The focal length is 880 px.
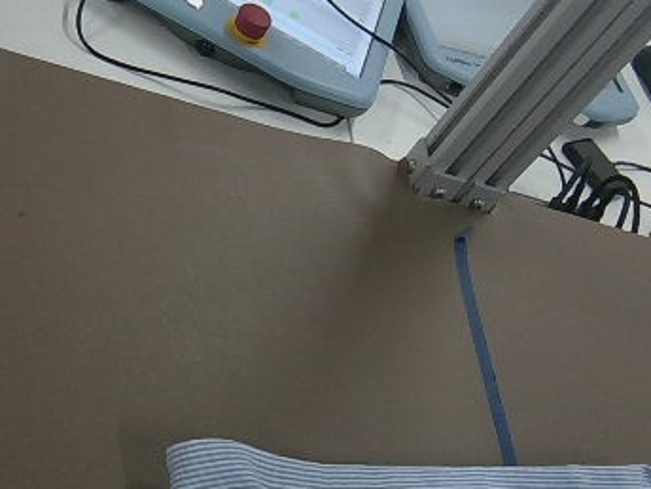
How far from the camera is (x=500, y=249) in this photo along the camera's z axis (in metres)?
0.605

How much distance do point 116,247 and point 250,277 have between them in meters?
0.075

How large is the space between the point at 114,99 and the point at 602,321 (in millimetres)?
356

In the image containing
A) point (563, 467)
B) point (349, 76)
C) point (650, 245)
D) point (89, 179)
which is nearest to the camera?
point (89, 179)

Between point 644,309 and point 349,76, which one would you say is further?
point 349,76

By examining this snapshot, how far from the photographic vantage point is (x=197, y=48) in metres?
0.746

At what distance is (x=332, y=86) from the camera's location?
0.761m

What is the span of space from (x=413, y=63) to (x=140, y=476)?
24.34 inches

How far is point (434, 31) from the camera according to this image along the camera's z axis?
0.908m

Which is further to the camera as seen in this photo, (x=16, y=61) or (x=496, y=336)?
(x=496, y=336)

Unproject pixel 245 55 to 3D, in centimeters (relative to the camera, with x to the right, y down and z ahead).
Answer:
(-6.7, -15.5, 73.6)

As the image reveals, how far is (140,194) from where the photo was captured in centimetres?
48.0

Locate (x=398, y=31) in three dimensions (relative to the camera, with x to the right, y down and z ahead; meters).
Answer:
(0.074, -0.217, 0.919)

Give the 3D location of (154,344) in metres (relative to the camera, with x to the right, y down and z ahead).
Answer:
(-0.084, 0.048, 0.425)

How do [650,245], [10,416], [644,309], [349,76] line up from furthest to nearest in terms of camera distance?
[349,76]
[650,245]
[644,309]
[10,416]

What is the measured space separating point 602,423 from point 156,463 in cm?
29.6

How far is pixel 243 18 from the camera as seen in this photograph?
28.71 inches

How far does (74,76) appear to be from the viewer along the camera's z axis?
0.510 metres

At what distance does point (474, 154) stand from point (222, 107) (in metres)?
0.243

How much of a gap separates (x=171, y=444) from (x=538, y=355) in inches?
10.32

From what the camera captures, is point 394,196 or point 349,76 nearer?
point 394,196

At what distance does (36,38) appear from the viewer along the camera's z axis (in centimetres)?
67.1

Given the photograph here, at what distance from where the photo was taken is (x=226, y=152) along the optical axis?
1.751 ft
